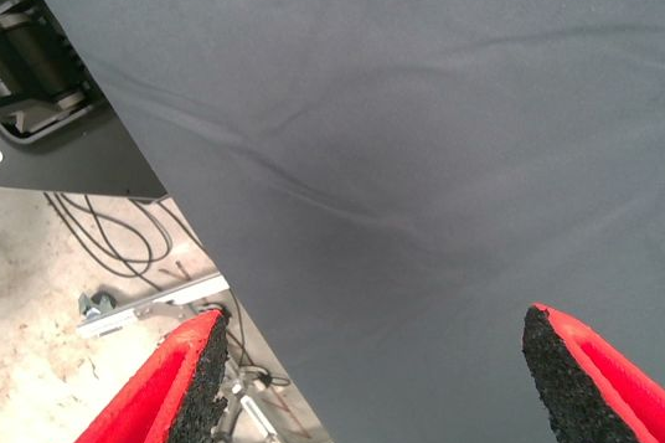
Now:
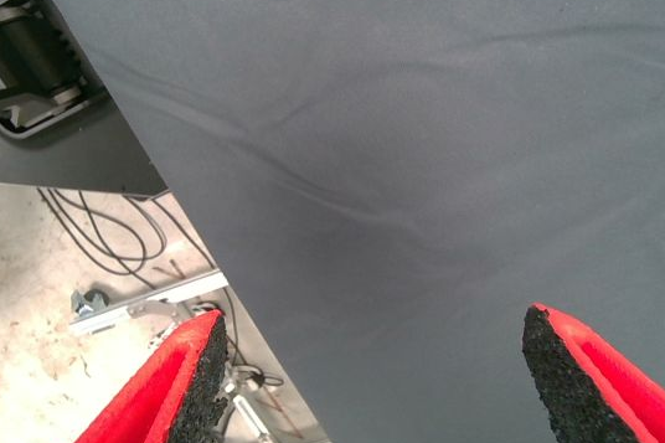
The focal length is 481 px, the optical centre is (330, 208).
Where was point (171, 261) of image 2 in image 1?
[177, 263]
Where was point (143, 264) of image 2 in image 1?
[149, 267]
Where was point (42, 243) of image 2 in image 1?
[49, 247]
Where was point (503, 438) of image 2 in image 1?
[507, 439]
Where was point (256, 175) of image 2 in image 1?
[255, 180]
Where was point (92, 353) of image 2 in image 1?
[100, 354]
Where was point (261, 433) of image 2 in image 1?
[268, 433]
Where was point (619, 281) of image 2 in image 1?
[622, 281]
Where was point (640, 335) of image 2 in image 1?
[644, 336]
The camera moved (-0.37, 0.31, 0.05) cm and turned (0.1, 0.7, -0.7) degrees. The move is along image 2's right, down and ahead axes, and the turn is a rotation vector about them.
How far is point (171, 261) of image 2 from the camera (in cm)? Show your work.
Match in image 1: (177, 263)
Lens distortion: small
Corrected for the turn = (177, 263) rotated by (-0.1, -0.7, 0.7) degrees = (170, 262)
Parallax in x = 170 - 171 = -1 px, too small to triangulate
Depth ≈ 146.3 cm
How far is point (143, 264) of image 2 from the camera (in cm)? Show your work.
Match in image 1: (149, 267)
Lens distortion: small
Corrected for the turn = (149, 267) rotated by (-0.1, -0.7, 0.7) degrees = (142, 266)
Parallax in y = 266 - 264 = 2 px, too small to triangulate
Depth ≈ 147.5 cm
